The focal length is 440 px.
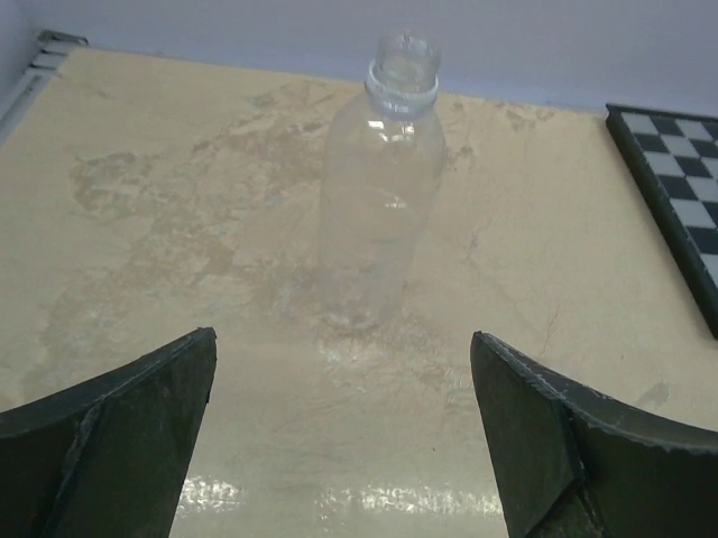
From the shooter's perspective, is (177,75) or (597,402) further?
(177,75)

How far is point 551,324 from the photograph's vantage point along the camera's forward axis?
1.182 feet

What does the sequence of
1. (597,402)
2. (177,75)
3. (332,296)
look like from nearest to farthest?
(597,402) → (332,296) → (177,75)

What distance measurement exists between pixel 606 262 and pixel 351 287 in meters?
0.265

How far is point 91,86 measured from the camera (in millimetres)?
453

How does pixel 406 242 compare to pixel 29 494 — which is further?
pixel 406 242

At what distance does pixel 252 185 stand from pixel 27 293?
0.193m

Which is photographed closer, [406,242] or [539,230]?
[406,242]

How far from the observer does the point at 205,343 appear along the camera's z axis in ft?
0.458

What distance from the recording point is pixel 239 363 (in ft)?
1.003

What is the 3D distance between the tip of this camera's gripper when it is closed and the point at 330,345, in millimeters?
178

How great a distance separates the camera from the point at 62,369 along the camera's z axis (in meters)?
0.287

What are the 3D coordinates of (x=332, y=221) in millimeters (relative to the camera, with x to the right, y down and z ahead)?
(-19, -29, 245)

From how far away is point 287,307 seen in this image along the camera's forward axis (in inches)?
13.23

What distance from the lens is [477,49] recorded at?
52.3cm

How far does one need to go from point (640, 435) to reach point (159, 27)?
0.607 m

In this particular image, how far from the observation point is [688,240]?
41.0 cm

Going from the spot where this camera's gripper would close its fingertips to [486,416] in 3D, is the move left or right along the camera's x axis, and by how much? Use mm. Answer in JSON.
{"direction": "right", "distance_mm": 44}

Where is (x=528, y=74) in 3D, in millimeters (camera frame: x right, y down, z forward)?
(205, -250, 546)

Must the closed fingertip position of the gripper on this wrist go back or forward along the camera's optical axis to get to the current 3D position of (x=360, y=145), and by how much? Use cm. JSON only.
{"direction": "forward", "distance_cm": 5.4}

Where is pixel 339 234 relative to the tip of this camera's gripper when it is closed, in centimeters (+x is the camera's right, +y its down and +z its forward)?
(-0.7, -4.6, 10.1)

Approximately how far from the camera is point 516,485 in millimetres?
106

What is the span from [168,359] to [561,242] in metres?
0.386

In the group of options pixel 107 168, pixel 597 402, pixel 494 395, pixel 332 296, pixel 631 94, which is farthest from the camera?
pixel 631 94

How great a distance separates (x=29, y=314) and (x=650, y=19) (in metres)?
0.672

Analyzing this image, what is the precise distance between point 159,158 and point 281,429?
10.97 inches

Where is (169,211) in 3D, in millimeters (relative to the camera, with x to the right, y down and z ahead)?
(-168, -53, 373)
